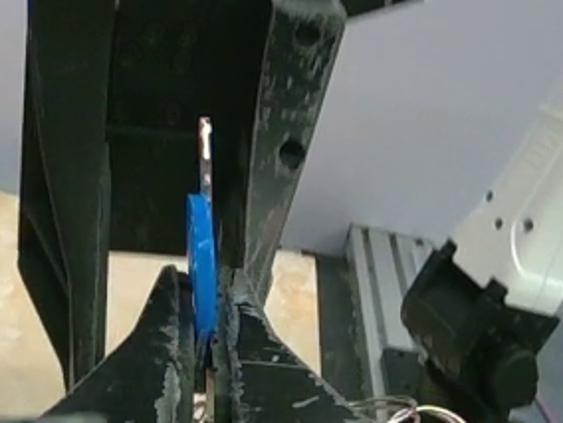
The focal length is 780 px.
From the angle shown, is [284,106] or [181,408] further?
[284,106]

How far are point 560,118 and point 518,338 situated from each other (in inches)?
5.36

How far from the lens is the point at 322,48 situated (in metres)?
0.211

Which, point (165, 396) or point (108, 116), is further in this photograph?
point (108, 116)

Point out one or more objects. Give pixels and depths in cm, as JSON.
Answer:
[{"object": "blue tag", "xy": [201, 253], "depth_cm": 12.7}]

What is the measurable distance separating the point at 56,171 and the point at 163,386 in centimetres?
12.4

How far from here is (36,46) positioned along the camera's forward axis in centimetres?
19.5

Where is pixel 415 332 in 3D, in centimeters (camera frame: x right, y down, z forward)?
(8.8, 8.0, 52.8)

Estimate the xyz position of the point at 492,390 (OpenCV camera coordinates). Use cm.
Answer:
(13.1, 11.1, 50.2)

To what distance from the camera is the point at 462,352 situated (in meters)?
0.496

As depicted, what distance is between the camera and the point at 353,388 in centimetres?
64.0

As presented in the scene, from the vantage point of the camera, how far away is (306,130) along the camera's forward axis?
0.216 m

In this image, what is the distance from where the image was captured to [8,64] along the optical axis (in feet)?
2.523

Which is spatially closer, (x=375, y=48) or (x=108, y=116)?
(x=108, y=116)

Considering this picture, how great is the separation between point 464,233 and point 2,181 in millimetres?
534

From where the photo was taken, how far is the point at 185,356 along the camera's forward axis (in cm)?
10.0

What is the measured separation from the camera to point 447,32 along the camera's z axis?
29.90 inches

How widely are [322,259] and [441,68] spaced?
0.225m
